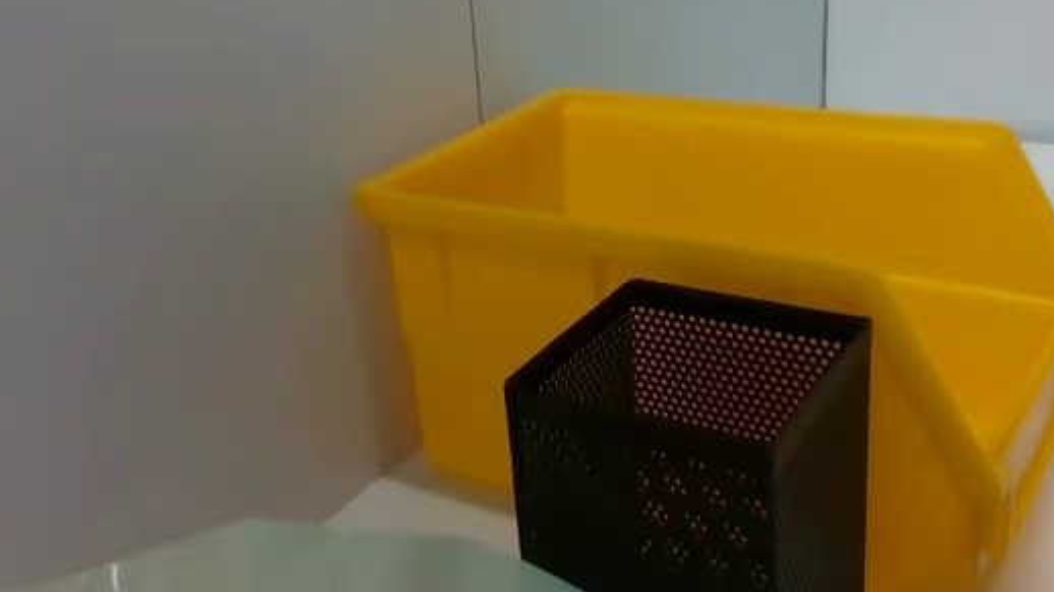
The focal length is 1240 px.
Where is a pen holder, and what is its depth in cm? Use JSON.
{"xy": [700, 493], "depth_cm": 28.8}
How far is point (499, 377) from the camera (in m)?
0.429
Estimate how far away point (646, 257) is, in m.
0.368
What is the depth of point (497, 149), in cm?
48.3
